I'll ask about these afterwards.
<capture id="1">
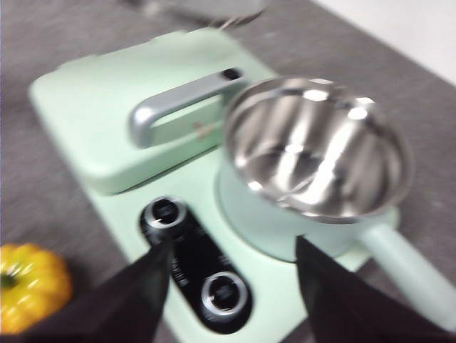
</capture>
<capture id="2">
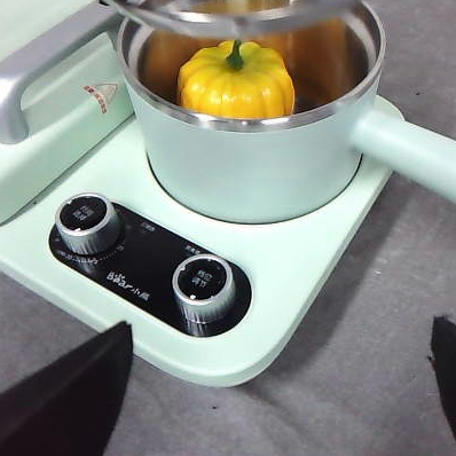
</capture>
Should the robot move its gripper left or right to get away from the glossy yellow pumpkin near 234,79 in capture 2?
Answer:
right
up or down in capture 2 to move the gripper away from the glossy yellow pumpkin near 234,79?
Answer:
down
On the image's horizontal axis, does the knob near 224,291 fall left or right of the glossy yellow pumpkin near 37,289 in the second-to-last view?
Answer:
right
